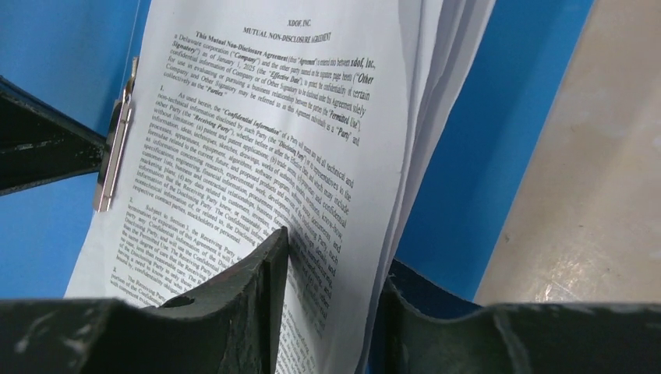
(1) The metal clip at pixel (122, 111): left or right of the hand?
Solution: Left
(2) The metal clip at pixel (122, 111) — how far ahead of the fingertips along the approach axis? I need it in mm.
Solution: 87 mm
